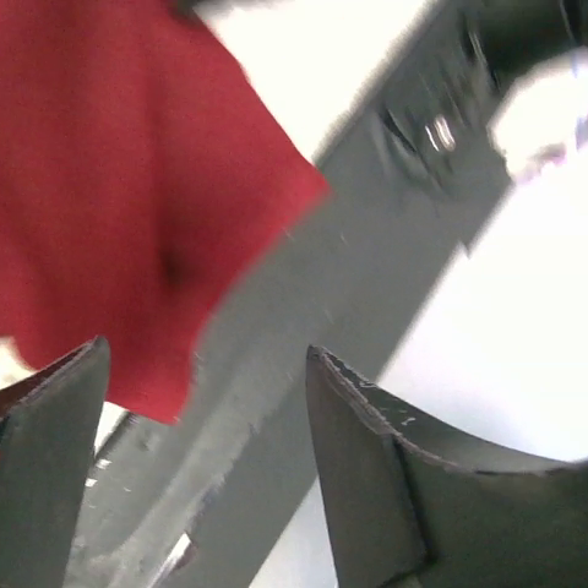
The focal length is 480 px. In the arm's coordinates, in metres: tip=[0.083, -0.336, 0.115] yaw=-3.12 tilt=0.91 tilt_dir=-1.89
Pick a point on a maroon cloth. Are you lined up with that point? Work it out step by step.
Maroon cloth: at (64, 172)
Spot straight below the gripper: (136, 324)
Error right in the image ≈ -0.033 m
Error up in the image ≈ 0.073 m
Image right, in the arm's axes = (cos(yaw), sin(yaw)) = (cos(-3.12), sin(-3.12)) = (-1.000, -0.022)
Image up, in the arm's axes = (-sin(yaw), cos(yaw)) = (0.022, -1.000)
Move = error right * image right + error up * image up = -0.033 * (-1.000, -0.022) + 0.073 * (0.022, -1.000) = (0.035, -0.072) m
New position = tip + move = (0.083, -0.336) + (0.035, -0.072) = (0.118, -0.408) m
Distance to move = sqrt(0.035^2 + (-0.072)^2) = 0.080 m
Lined up (within 0.02 m)? 0.080 >= 0.02, so no
